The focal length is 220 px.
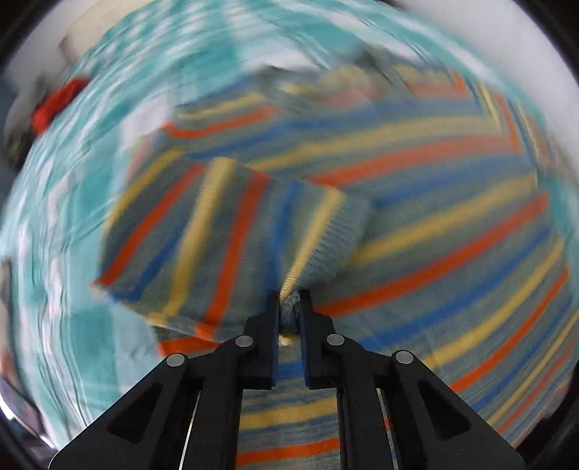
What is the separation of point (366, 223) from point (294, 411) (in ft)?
0.387

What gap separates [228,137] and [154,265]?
0.377 ft

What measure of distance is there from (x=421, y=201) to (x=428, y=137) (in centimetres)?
7.0

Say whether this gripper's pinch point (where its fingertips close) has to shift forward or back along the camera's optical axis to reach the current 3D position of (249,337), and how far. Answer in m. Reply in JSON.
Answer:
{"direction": "back", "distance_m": 0.053}

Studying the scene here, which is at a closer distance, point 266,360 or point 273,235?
point 266,360

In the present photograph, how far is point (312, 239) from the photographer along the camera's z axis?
11.7 cm

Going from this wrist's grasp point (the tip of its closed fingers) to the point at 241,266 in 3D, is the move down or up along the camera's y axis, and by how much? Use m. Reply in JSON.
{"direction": "up", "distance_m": 0.020}

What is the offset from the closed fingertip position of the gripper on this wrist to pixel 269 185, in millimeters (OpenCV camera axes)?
(-11, -68, 6)

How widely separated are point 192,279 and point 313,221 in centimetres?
7.7

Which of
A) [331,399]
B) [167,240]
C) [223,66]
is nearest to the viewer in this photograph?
[331,399]

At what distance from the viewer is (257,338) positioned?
0.265ft

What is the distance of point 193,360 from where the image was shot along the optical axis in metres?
0.067

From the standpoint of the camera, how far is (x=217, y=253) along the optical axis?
0.123 meters

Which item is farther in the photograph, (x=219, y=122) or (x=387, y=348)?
(x=219, y=122)

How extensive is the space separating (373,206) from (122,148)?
0.269 meters

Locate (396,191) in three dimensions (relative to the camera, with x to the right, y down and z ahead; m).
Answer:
(0.073, -0.032, 0.133)

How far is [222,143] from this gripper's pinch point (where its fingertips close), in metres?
0.127

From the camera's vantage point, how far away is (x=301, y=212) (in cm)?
12.7

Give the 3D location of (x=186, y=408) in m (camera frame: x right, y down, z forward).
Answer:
(-0.032, 0.055, 0.050)

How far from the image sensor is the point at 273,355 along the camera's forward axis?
0.073 metres

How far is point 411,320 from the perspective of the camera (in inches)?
4.18

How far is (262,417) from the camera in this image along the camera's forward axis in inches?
3.82

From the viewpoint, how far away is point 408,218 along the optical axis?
12.6 cm

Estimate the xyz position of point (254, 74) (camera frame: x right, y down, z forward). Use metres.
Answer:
(-0.036, -0.182, 0.195)

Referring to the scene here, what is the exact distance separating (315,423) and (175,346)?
0.097 metres

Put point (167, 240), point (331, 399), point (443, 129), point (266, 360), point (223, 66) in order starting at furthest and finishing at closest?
point (223, 66)
point (443, 129)
point (167, 240)
point (331, 399)
point (266, 360)

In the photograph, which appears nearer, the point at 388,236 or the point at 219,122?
the point at 388,236
